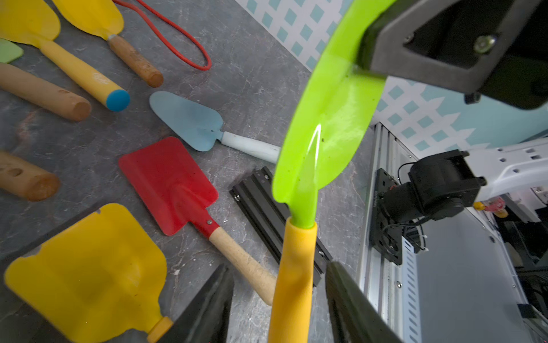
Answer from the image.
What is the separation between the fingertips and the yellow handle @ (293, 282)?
0.9 centimetres

